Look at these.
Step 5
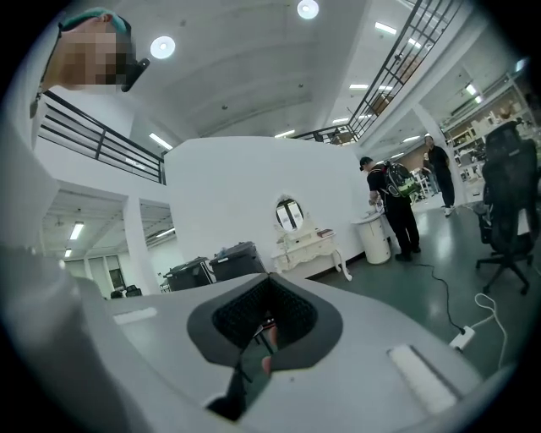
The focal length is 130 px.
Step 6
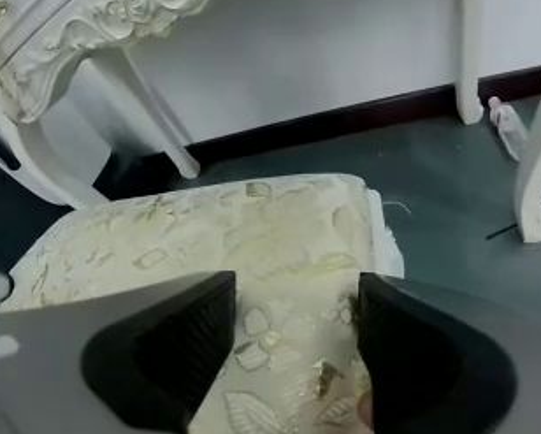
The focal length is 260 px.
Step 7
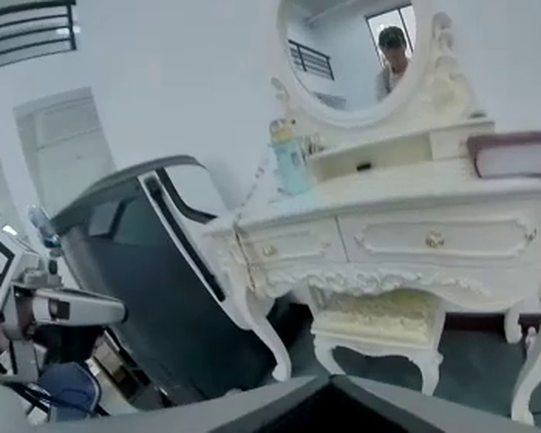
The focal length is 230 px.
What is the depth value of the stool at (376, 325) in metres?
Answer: Estimated at 0.52m.
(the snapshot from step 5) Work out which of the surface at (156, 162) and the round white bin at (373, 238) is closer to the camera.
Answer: The round white bin at (373, 238).
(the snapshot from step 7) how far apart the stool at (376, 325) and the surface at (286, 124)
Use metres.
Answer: ~0.58m
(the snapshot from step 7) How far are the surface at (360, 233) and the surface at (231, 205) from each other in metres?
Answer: They're about 0.77m apart.
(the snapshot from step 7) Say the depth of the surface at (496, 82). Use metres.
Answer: Close to 0.39m.
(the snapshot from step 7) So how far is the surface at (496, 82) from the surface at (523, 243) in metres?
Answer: Looks like 0.45m.
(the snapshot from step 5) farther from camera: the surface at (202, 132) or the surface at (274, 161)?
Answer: Looks like the surface at (202, 132).
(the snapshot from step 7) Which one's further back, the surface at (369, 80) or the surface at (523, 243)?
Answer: The surface at (369, 80).
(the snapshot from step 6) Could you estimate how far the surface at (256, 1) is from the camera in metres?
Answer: That's 0.50m.
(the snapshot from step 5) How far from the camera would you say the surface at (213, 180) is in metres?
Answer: It's about 2.30m away.
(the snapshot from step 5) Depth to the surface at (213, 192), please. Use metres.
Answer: The camera is 2.28m from the surface at (213, 192).
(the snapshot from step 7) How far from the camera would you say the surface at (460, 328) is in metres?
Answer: It's about 0.65m away.
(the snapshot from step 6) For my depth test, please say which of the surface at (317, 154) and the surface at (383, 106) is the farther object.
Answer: The surface at (317, 154) is the farther one.
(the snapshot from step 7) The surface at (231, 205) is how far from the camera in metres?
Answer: Close to 1.10m.
